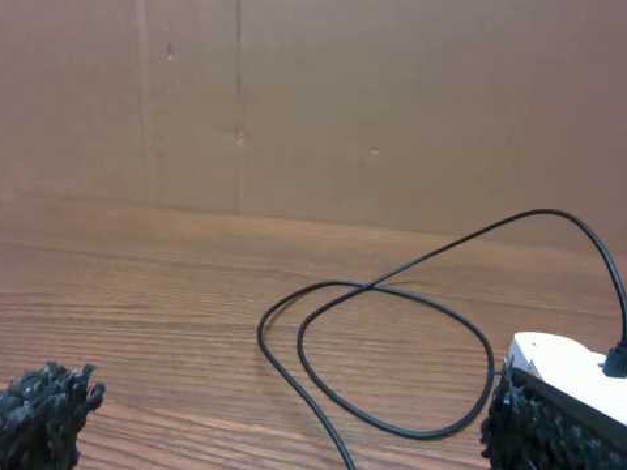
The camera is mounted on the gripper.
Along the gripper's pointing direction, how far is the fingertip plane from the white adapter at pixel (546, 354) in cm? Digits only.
17.5
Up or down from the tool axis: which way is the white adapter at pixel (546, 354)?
down
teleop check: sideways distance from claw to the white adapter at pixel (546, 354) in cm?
18.7 to the right
